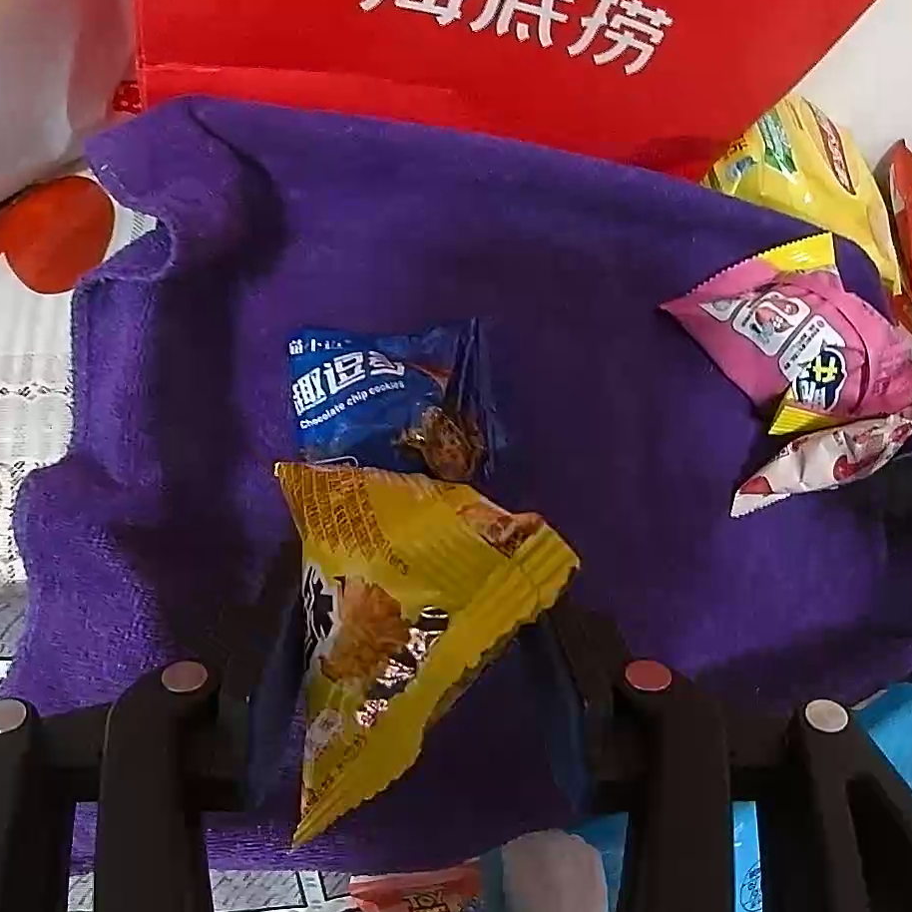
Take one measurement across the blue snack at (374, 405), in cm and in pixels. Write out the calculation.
True span ≈ 5.6 cm
Edges: (293, 410), (487, 399)
Span in pixels = √((487 − 293)² + (410 − 399)²) = 194 px
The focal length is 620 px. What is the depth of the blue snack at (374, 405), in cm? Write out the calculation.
Depth = focal length × true span / span in pixels = 620 × 5.6 / 194 = 17.9 cm
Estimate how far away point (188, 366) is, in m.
0.15
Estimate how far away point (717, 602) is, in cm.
18.9
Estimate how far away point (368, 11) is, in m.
0.15
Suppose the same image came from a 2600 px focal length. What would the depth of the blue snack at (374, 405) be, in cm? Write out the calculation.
Depth = focal length × true span / span in pixels = 2600 × 5.6 / 194 = 75.1 cm
